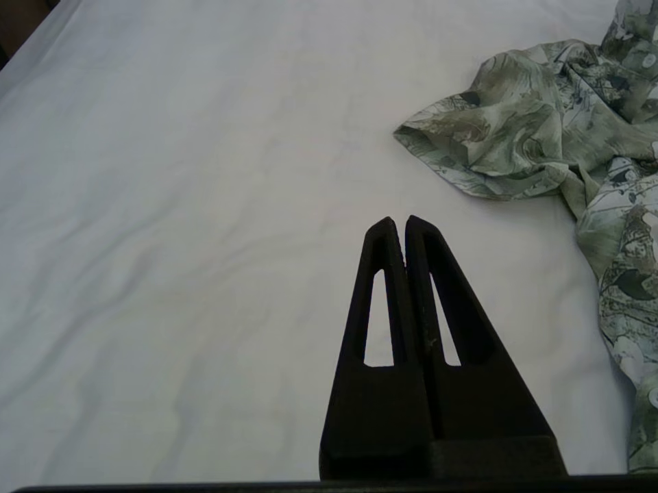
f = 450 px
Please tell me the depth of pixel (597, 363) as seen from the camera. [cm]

31.6 cm.

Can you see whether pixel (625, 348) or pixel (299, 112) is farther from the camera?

Pixel (299, 112).

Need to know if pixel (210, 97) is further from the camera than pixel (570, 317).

Yes.

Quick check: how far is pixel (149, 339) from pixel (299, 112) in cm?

25.2 cm.

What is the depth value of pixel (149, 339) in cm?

32.7 cm.

